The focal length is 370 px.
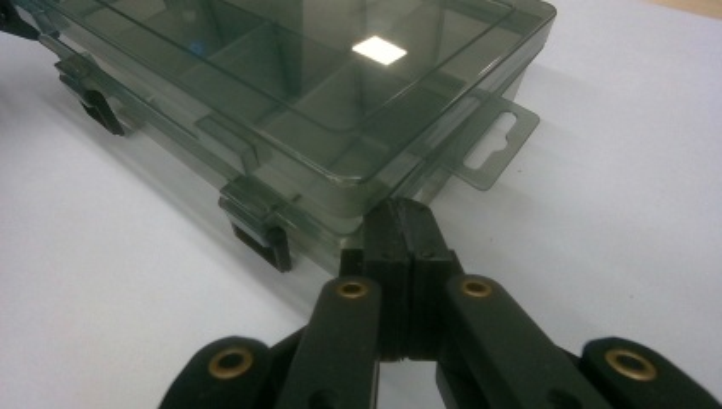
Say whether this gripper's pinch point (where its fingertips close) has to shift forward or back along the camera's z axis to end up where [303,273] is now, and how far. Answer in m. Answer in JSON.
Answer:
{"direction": "forward", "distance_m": 0.028}

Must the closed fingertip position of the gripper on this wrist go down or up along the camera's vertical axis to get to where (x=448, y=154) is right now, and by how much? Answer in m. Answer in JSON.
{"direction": "up", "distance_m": 0.025}

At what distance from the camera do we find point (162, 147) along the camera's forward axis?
17.8 centimetres

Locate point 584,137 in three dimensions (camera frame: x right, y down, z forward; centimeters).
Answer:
(10.6, -3.2, 17.3)

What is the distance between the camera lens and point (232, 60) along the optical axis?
140 millimetres

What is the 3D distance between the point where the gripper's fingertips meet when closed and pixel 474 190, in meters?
0.063

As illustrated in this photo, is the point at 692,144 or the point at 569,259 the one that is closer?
the point at 569,259

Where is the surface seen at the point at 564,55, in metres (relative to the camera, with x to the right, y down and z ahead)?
(0.115, -0.085, 0.207)

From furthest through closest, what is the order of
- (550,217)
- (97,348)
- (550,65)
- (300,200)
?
(550,65)
(550,217)
(97,348)
(300,200)

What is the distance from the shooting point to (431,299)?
78mm

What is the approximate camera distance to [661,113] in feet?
0.587

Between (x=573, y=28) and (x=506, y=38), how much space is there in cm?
10.9

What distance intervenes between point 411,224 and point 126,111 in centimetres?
14.3

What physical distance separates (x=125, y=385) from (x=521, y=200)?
6.37 inches

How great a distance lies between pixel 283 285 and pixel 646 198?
0.499ft

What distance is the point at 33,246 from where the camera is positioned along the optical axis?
0.500ft

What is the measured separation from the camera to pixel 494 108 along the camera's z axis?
0.132 metres

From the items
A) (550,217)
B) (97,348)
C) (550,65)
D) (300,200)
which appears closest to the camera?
(300,200)

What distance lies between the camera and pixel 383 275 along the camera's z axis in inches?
3.07

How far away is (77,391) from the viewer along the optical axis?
12.1 cm

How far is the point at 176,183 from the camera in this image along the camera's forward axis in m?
0.167

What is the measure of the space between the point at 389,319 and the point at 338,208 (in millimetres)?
28

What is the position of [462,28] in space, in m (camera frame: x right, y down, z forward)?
(0.044, -0.076, 0.158)

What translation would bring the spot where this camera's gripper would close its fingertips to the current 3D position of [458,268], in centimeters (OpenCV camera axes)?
(1.2, 0.5, -3.2)

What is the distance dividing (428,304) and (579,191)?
11.4cm

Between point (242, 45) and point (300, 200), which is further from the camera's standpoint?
point (242, 45)

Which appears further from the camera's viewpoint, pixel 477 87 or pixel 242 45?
pixel 242 45
